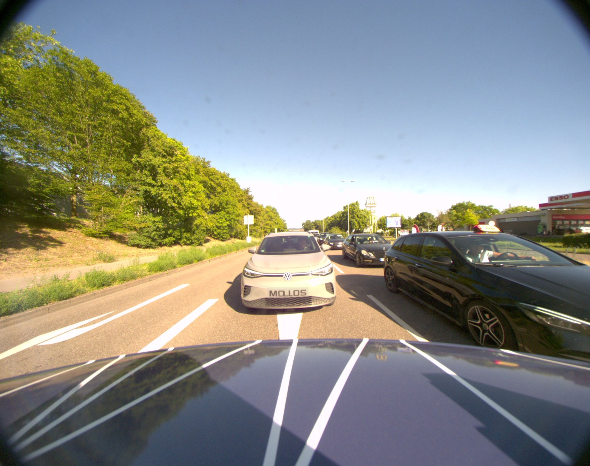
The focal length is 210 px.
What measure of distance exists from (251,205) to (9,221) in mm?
35912

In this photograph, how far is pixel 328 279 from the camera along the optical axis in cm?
396

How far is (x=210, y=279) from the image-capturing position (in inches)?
324

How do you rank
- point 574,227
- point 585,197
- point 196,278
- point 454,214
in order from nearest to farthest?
point 196,278
point 585,197
point 574,227
point 454,214

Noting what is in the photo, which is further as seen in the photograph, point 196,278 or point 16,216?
point 16,216

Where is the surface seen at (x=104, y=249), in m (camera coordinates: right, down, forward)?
(-11.41, 0.84, 12.33)

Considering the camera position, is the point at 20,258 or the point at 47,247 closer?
the point at 20,258

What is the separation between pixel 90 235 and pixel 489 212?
85385 millimetres

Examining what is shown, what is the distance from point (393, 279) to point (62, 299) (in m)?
7.91

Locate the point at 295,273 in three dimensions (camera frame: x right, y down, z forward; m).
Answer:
(0.00, 0.70, 3.79)

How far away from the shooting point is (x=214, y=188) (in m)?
33.3

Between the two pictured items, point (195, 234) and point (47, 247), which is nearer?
point (47, 247)

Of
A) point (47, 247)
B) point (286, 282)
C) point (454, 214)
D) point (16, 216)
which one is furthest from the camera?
point (454, 214)

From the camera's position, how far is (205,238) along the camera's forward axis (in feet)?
75.6

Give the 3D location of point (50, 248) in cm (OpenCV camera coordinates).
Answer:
(-1194, 62, 1007)

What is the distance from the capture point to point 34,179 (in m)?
10.6

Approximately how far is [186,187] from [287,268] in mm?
15213

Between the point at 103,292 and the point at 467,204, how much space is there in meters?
81.4

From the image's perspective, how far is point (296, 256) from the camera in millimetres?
4592

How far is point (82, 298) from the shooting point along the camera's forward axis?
5411mm

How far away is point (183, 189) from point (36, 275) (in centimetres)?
867

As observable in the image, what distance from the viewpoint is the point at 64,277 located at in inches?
300

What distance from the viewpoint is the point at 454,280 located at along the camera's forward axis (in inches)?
118
